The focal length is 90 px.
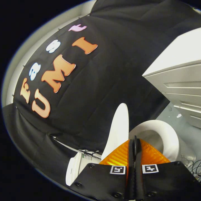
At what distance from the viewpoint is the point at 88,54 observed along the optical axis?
0.924 m

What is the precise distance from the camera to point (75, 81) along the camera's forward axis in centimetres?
99.2

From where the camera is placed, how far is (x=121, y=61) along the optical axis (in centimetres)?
91.4

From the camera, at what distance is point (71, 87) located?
1.008 metres

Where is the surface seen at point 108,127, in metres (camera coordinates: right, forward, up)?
(0.077, 1.102, -0.378)

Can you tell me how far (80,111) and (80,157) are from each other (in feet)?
2.077

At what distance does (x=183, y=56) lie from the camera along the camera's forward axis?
143 millimetres

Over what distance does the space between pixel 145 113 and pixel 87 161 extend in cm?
91.6

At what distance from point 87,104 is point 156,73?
859mm

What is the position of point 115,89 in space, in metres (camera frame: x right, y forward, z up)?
(0.156, 0.987, 0.138)

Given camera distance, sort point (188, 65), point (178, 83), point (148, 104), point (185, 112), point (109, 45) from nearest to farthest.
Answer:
1. point (188, 65)
2. point (178, 83)
3. point (185, 112)
4. point (109, 45)
5. point (148, 104)

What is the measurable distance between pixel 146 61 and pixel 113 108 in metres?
0.741

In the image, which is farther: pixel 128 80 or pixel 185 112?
pixel 128 80

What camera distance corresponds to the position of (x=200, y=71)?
0.099 meters

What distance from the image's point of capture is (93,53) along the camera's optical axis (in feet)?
3.013

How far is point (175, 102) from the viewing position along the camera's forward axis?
13.75 inches

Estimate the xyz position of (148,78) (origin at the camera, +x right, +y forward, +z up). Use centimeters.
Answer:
(20.8, 35.9, 11.6)

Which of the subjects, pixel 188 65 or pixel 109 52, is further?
pixel 109 52

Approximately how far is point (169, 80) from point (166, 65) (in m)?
0.074

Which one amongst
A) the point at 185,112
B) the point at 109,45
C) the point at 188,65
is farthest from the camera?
the point at 109,45

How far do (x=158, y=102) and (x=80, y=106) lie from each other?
95.8 centimetres

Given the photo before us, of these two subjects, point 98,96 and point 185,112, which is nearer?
point 185,112

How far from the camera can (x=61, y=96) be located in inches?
40.87
